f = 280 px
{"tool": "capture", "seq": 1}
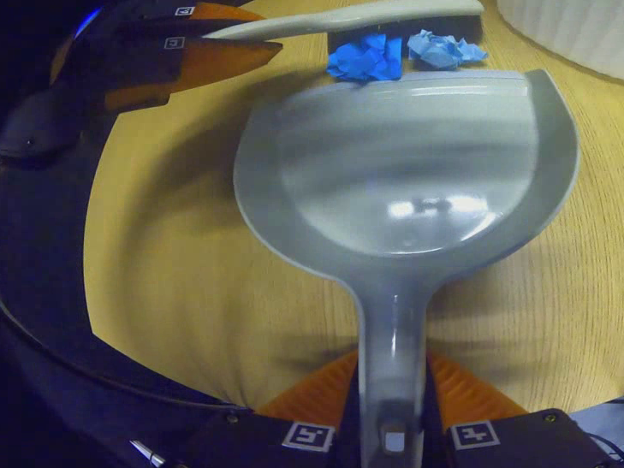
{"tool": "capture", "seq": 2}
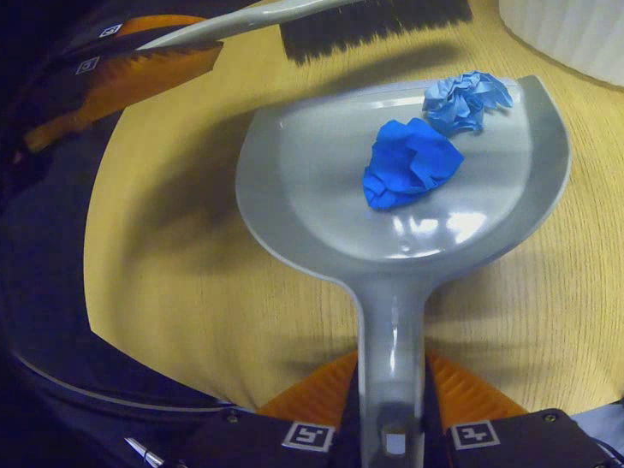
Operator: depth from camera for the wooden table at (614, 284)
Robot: 8.6cm
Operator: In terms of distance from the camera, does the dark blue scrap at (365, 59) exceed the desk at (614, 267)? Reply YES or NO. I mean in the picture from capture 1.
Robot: YES
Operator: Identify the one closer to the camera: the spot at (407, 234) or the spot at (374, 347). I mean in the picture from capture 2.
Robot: the spot at (374, 347)
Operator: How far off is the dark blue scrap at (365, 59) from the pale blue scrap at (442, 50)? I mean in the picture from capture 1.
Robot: 5.5cm
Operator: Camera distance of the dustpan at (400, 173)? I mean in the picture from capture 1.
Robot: 14.7cm
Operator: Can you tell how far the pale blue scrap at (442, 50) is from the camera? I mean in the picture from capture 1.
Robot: 13.5cm
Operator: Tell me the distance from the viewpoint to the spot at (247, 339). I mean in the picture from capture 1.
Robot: 19.7cm
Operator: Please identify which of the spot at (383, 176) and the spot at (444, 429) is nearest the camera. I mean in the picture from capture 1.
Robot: the spot at (444, 429)
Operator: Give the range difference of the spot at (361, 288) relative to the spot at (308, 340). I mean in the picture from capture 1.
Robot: -5.3cm
